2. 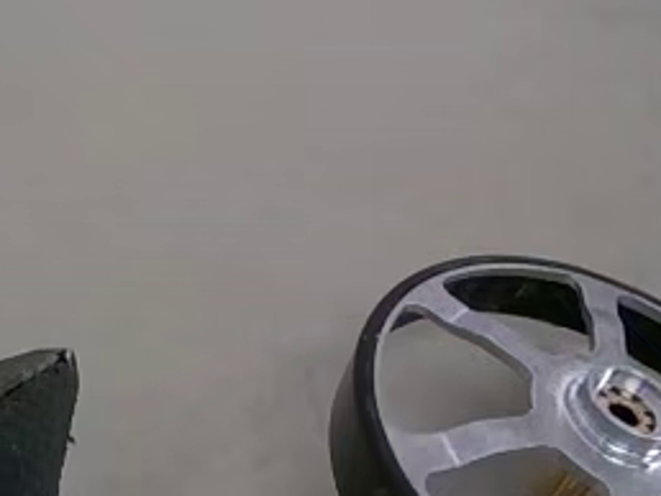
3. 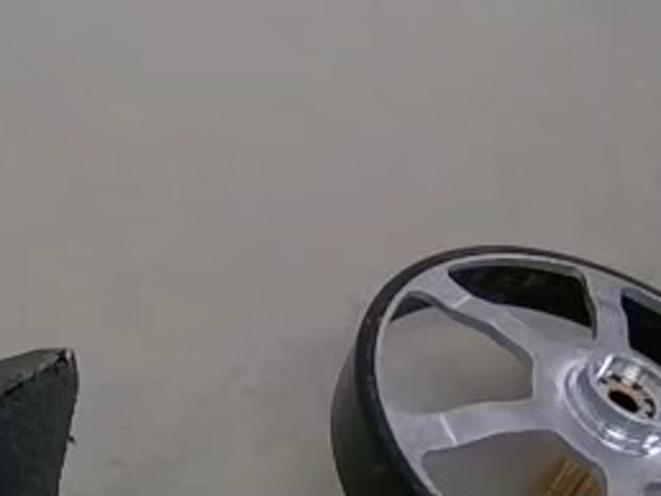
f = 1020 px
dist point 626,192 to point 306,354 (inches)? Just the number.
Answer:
2.8
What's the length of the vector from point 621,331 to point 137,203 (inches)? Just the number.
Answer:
3.3
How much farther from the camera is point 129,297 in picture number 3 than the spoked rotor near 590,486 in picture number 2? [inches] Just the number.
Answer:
1.7
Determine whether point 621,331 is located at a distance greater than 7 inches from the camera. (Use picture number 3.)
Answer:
no
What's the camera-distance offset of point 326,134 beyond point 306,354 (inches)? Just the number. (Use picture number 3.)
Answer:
1.5
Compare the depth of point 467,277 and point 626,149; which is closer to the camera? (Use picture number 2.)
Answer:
point 467,277
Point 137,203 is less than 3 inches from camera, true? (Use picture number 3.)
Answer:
no
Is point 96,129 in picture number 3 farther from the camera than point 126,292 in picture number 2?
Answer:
yes
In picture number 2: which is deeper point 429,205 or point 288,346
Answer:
point 429,205
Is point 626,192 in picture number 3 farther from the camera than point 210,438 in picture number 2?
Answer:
yes
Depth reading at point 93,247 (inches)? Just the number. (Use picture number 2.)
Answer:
6.6
